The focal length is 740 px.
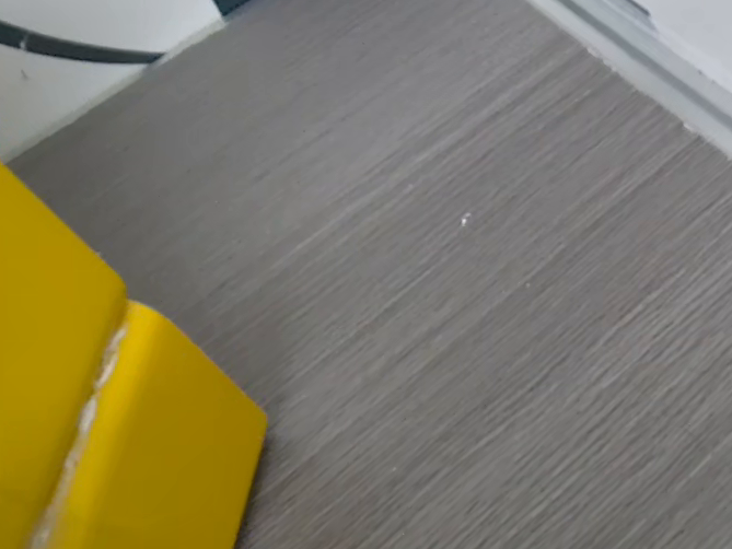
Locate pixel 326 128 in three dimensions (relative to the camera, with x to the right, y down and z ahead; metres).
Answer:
(-0.013, -0.062, 0.383)

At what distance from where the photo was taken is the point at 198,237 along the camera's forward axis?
0.368m

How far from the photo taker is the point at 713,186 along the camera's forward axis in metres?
0.284

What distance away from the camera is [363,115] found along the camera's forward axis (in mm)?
380

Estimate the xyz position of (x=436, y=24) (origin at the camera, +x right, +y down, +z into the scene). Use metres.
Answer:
(0.040, -0.116, 0.403)

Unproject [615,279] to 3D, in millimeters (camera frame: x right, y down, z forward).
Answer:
(95, 0, 275)

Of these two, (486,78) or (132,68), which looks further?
(132,68)

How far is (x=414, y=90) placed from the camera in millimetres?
378

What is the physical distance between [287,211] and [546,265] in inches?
4.86

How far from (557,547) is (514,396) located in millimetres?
57

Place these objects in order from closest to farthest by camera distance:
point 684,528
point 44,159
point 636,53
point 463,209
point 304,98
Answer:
point 684,528 < point 463,209 < point 636,53 < point 304,98 < point 44,159

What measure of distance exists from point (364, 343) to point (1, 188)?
0.449 feet

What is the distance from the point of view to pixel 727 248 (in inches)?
10.39

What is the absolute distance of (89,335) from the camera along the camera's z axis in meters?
0.212

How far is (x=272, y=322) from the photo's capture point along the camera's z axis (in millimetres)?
324

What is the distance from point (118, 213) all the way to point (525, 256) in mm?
195

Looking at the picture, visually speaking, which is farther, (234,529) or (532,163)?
(532,163)

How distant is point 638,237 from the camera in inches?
11.10

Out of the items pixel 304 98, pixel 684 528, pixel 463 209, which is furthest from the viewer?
pixel 304 98

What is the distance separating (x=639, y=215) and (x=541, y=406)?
0.292ft

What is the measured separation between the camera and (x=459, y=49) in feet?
1.265

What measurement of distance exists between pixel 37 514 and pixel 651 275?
20.3cm

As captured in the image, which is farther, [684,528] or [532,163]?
[532,163]
